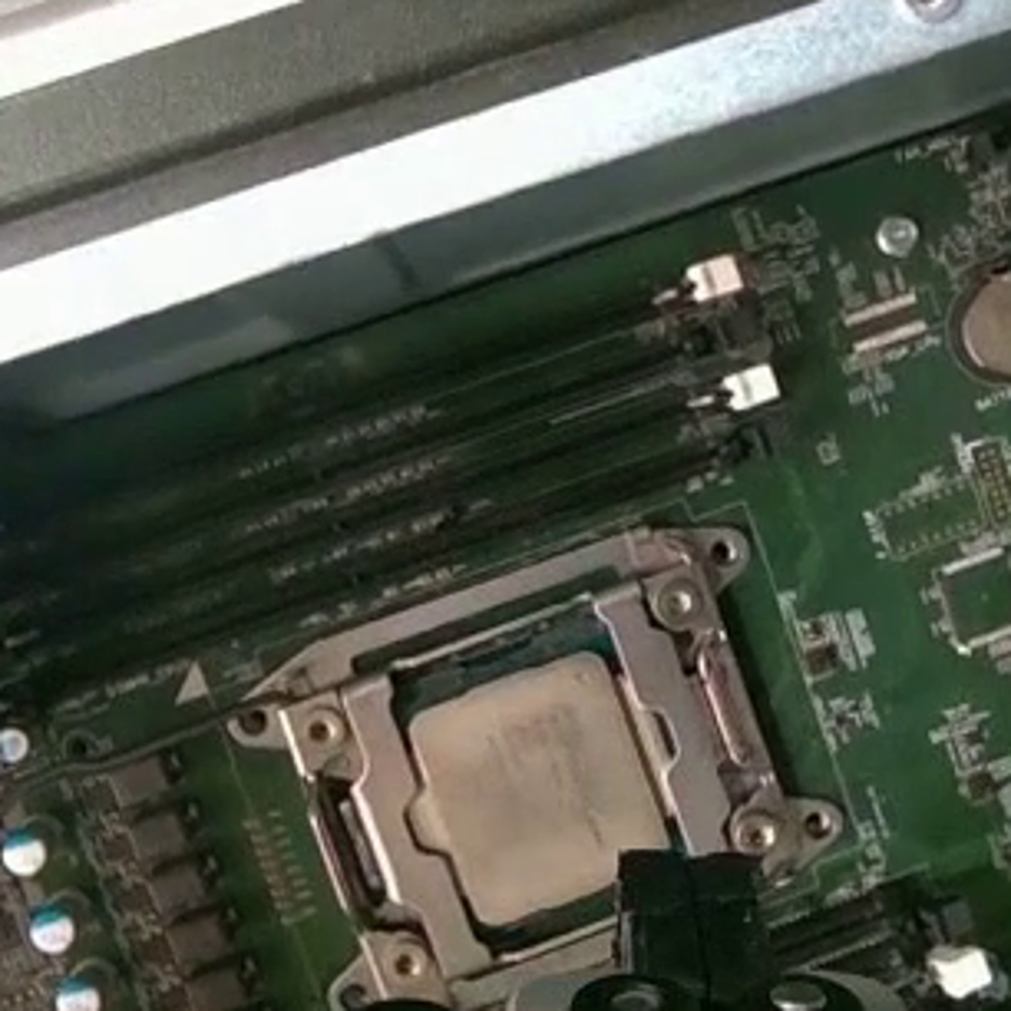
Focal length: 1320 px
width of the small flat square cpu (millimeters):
44
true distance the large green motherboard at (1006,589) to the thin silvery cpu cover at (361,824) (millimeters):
130
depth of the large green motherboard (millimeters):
256
